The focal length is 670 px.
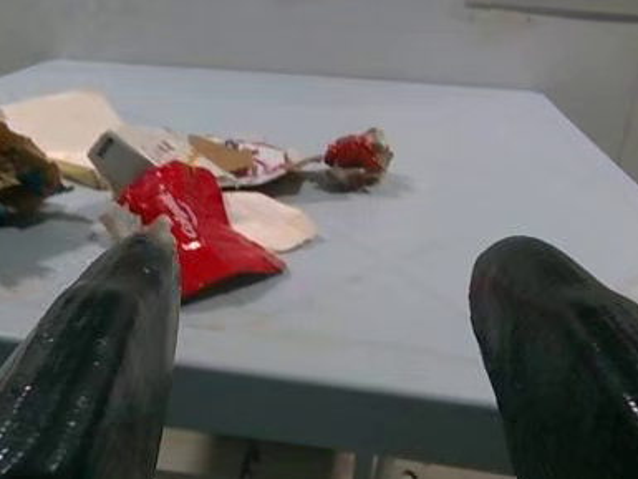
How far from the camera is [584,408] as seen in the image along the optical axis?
71mm

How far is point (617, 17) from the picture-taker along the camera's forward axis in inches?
37.93

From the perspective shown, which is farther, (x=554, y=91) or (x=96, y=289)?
(x=554, y=91)

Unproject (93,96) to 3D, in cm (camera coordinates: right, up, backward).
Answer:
(-21.9, 13.8, -63.6)

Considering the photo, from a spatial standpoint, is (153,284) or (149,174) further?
(149,174)

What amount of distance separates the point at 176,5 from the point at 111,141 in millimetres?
627

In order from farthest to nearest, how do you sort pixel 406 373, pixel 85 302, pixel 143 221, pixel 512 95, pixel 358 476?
pixel 512 95, pixel 358 476, pixel 143 221, pixel 406 373, pixel 85 302

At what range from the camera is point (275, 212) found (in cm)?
46.7

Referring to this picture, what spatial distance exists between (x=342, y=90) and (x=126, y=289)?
880 mm

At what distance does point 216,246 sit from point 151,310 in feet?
1.03

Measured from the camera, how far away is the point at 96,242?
16.88 inches

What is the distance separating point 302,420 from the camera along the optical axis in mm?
325

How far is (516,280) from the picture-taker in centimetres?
9.1

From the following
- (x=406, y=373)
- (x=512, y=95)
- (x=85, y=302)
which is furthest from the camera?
(x=512, y=95)

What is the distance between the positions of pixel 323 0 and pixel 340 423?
2.577ft

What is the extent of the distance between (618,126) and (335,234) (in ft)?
2.35

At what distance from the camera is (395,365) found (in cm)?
33.5

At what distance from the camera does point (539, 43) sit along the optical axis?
0.98 m

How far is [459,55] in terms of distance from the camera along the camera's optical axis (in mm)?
996

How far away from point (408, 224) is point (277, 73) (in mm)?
572

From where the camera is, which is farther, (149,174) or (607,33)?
(607,33)

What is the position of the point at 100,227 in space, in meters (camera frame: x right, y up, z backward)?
(-0.150, 0.008, -0.450)

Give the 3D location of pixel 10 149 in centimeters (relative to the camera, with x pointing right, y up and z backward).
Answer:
(-19.2, 5.6, -40.4)
